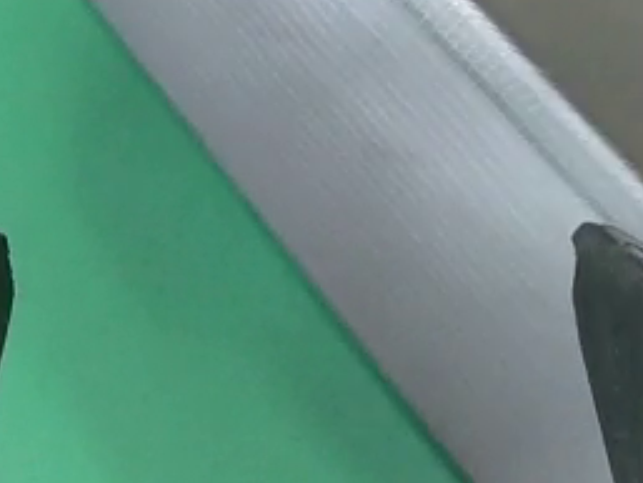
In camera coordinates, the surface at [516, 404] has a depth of 0.235 metres.
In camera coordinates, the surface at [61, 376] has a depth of 0.212 metres.
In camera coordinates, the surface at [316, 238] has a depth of 0.251 metres.
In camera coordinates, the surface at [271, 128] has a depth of 0.243 metres.
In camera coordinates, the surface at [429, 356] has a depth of 0.246 metres.
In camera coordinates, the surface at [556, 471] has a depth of 0.237 metres.
